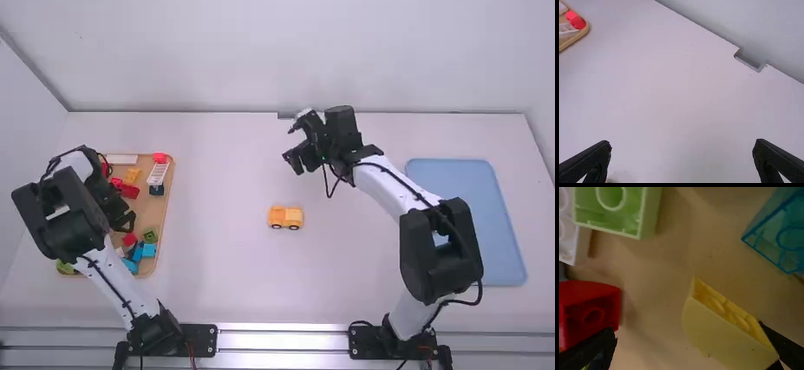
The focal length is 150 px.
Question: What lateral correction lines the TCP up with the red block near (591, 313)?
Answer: Just about 0.056 m left.

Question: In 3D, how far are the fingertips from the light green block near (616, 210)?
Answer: It measures 0.078 m.

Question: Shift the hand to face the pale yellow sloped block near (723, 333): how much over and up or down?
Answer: Move 0.017 m right and 0.021 m up.

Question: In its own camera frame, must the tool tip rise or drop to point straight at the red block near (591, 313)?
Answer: Shift up.

